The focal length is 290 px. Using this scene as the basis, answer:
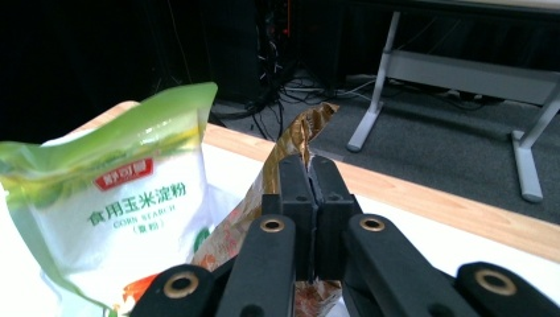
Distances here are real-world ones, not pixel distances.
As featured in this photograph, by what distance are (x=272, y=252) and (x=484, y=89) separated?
1.728 metres

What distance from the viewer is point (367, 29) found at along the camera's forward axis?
5.852 ft

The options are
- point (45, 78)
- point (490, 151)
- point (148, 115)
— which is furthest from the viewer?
point (490, 151)

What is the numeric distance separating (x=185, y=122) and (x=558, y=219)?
60.59 inches

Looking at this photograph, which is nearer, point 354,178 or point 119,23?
point 354,178

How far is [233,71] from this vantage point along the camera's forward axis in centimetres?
162.2

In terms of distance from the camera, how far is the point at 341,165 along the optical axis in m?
0.445

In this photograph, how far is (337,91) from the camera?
1.850 meters

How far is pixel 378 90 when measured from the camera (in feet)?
5.186

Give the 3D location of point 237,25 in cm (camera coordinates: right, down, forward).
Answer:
(-21.2, -66.6, 143.6)

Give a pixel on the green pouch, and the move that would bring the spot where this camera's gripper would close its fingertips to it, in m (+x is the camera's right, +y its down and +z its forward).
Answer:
(124, 211), offset (-0.126, 0.034, 0.105)

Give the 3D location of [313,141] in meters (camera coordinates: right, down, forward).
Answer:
(0.181, -0.087, 1.521)

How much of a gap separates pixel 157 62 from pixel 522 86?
170.4cm

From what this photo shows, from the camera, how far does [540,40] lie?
147.4 centimetres

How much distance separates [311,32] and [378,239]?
1.893 meters

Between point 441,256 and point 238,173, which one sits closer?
point 441,256

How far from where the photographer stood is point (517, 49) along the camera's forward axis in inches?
60.33

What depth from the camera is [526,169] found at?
1.323 m
